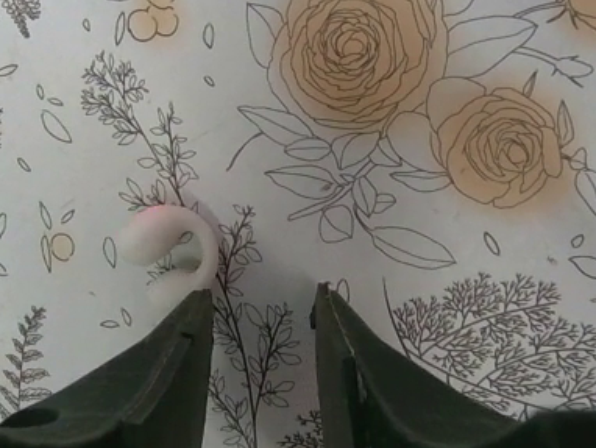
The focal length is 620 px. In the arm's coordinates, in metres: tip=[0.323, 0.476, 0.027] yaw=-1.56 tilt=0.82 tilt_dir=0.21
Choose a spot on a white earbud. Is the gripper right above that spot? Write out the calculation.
White earbud: at (155, 230)
Spot straight below the gripper: (269, 298)
Error right in the picture ≈ -0.029 m
Error up in the picture ≈ 0.017 m
Picture right, in the arm's axes = (cos(yaw), sin(yaw)) = (cos(-1.56), sin(-1.56)) = (0.011, -1.000)
Picture up, in the arm's axes = (-sin(yaw), cos(yaw)) = (1.000, 0.011)
Move = error right * picture right + error up * picture up = -0.029 * (0.011, -1.000) + 0.017 * (1.000, 0.011) = (0.017, 0.029) m
Target = tip + move = (0.323, 0.476) + (0.017, 0.029) = (0.340, 0.505) m
Distance to move = sqrt(0.017^2 + 0.029^2) = 0.034 m
Lined up (within 0.02 m)? 0.034 >= 0.02, so no
